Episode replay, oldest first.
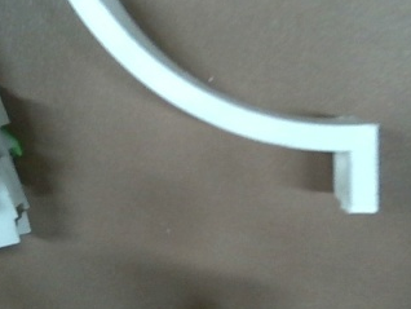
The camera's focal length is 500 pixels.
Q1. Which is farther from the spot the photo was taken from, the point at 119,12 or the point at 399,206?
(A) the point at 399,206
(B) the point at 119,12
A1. (A) the point at 399,206

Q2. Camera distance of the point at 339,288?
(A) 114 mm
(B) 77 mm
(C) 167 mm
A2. (C) 167 mm

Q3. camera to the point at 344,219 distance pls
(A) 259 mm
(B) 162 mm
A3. (B) 162 mm

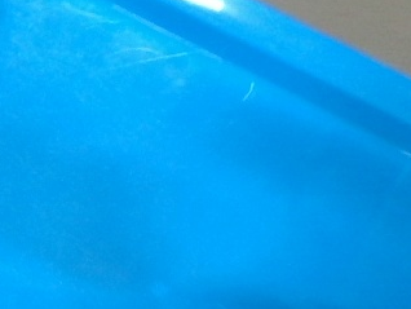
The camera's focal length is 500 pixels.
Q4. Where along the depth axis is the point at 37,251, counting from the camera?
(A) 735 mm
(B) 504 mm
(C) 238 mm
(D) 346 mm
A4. (C) 238 mm

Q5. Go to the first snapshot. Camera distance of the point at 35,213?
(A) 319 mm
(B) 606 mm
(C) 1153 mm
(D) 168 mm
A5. (D) 168 mm

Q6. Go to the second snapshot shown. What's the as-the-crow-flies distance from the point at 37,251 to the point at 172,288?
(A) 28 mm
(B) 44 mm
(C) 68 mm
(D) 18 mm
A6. (C) 68 mm

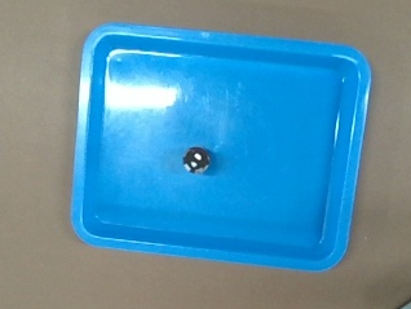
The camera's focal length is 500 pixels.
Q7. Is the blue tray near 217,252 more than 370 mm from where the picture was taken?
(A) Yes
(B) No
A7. (A) Yes

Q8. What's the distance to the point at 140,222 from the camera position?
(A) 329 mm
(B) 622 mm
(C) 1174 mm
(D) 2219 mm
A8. (B) 622 mm

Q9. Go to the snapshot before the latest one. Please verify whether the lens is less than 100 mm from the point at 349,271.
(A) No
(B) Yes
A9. (A) No

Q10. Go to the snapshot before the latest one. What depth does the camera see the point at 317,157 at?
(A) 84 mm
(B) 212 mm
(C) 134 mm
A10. (B) 212 mm

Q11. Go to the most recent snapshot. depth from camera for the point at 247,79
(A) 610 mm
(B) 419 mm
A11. (A) 610 mm

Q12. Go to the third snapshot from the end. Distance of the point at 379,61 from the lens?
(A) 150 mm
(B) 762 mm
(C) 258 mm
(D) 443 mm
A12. (A) 150 mm

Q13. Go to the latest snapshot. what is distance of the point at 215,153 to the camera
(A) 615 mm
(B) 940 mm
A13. (A) 615 mm

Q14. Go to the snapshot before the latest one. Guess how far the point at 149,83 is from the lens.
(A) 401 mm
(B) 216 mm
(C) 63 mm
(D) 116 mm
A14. (B) 216 mm

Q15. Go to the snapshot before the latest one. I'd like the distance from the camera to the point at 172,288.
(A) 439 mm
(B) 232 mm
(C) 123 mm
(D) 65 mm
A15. (B) 232 mm

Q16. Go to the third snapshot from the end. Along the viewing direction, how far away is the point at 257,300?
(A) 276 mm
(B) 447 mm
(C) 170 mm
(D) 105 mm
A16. (C) 170 mm

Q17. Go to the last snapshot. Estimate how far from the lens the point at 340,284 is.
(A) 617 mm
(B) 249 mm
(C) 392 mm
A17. (A) 617 mm

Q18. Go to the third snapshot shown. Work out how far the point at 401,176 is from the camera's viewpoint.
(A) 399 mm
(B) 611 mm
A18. (B) 611 mm

